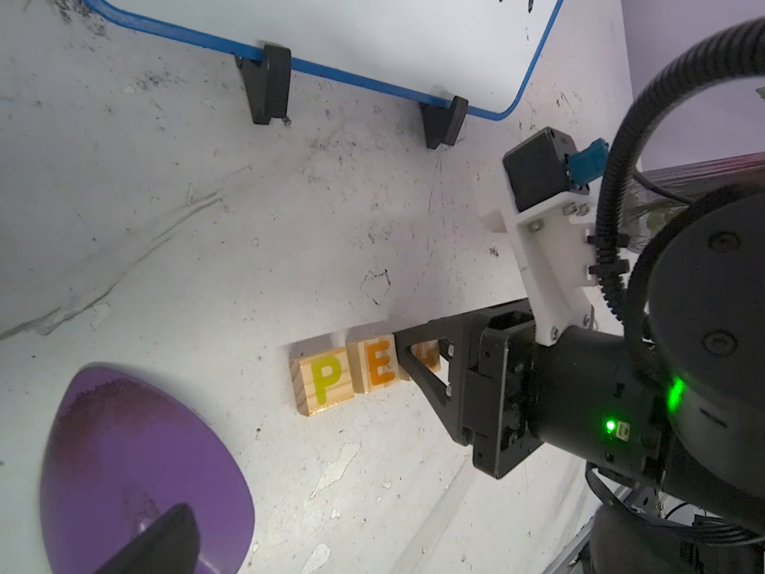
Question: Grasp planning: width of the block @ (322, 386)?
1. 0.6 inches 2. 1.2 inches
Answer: 2. 1.2 inches

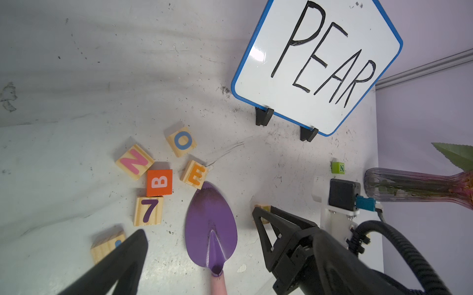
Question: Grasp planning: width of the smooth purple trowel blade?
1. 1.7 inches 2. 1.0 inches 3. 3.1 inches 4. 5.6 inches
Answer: 3. 3.1 inches

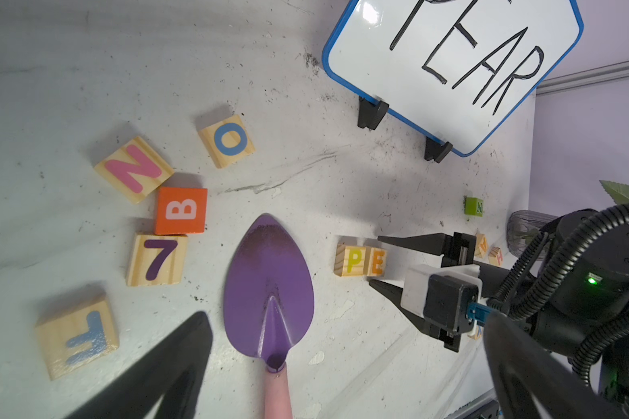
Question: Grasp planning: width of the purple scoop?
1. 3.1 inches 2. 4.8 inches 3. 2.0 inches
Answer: 1. 3.1 inches

